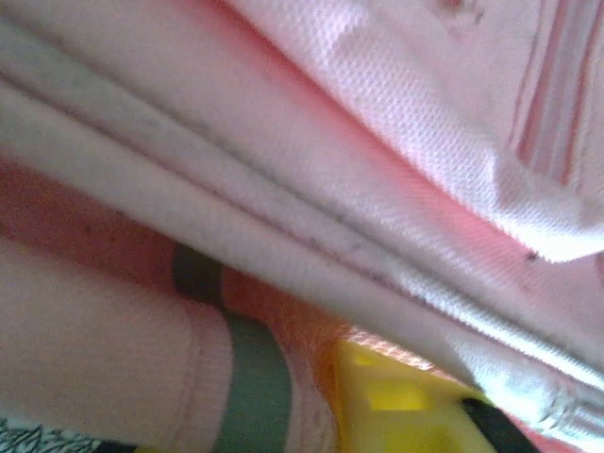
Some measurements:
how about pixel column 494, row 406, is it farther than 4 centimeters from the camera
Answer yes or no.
yes
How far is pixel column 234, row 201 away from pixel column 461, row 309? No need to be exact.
4 centimeters
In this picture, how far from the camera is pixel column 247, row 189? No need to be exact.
5 centimeters
